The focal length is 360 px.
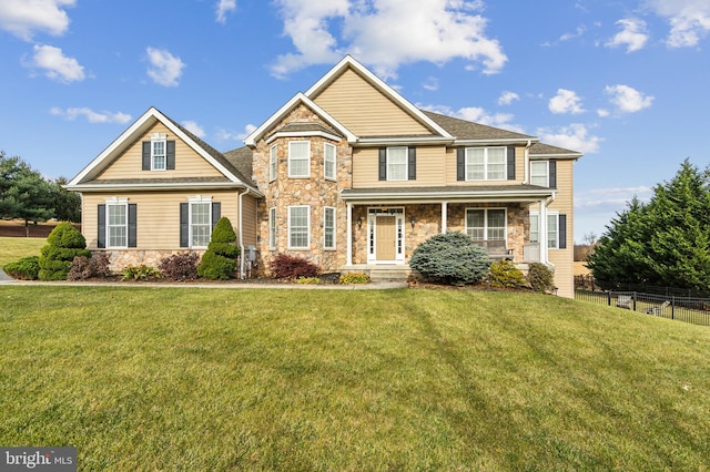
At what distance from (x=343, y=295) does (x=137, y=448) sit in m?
6.76

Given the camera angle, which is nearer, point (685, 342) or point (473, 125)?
point (685, 342)

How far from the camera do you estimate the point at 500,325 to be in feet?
24.9

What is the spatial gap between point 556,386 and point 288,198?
1202 centimetres

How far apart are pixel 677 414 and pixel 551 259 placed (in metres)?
14.7

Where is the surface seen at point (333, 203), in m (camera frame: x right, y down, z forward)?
(-0.93, -1.41, 15.41)

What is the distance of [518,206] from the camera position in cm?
1578

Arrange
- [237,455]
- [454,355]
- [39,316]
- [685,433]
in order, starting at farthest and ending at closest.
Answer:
[39,316], [454,355], [685,433], [237,455]

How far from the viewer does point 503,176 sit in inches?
635

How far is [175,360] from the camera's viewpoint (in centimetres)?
530

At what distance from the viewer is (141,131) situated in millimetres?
15469

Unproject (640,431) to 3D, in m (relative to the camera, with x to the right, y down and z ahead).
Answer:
(3.23, 2.22, 4.04)

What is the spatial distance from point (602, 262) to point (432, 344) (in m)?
23.8

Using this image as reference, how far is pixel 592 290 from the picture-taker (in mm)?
22578

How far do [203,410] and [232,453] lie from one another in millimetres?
889

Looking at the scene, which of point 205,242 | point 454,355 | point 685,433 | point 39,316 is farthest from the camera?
point 205,242

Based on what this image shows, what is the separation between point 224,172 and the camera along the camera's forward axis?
14.8 m

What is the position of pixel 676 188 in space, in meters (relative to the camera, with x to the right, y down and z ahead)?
(18.52, -2.72, 20.56)

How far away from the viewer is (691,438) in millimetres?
3961

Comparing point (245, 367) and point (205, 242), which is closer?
point (245, 367)

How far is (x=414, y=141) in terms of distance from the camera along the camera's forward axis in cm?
1572

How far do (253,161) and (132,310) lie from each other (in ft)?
33.6

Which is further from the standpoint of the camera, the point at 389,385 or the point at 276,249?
the point at 276,249
